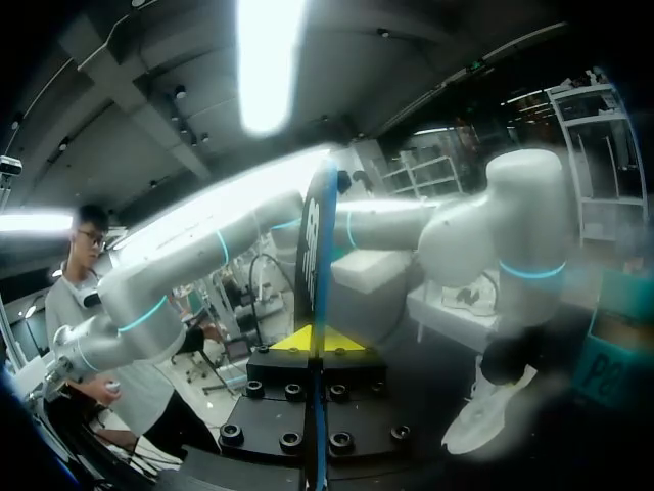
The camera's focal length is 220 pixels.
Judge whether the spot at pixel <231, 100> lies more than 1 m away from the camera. yes
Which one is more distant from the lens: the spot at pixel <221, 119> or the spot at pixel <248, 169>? the spot at pixel <248, 169>
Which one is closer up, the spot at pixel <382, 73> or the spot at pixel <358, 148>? the spot at pixel <382, 73>
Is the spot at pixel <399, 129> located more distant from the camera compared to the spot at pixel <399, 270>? yes
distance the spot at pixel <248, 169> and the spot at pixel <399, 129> 3.44 m
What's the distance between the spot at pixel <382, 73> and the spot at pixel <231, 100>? 2.50 m
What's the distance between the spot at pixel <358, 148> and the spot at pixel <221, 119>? 3.19 m
